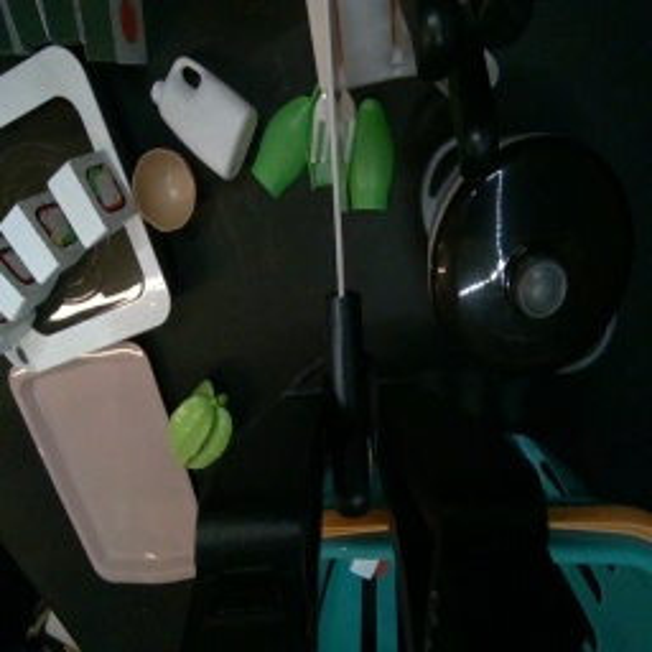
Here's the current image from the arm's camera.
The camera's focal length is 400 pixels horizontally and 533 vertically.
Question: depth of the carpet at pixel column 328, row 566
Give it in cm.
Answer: not found

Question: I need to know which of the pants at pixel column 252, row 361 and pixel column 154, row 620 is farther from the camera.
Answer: no pants in this image

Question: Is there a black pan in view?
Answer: yes

